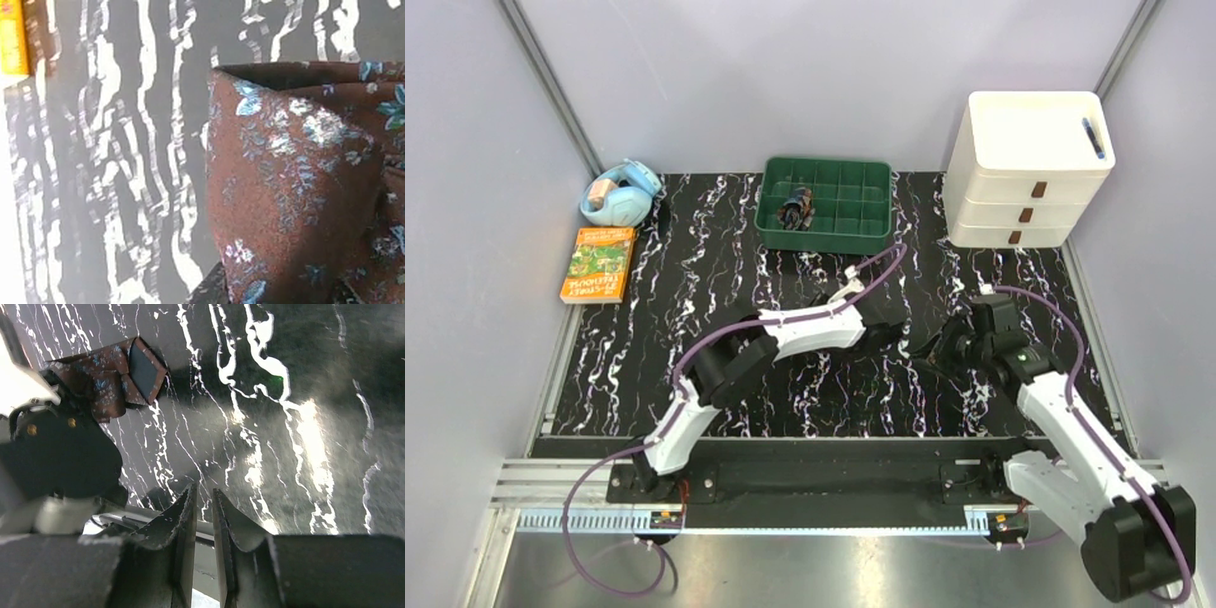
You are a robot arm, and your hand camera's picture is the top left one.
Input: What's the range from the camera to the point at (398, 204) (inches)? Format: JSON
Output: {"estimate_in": 5.4}
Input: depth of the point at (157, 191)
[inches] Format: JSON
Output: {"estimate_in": 12.8}
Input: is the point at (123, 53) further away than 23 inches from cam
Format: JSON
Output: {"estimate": false}
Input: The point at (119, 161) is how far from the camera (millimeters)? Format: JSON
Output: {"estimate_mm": 363}
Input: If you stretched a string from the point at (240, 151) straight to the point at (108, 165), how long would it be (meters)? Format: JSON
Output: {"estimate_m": 0.271}
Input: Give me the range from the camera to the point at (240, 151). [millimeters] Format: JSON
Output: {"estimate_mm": 116}
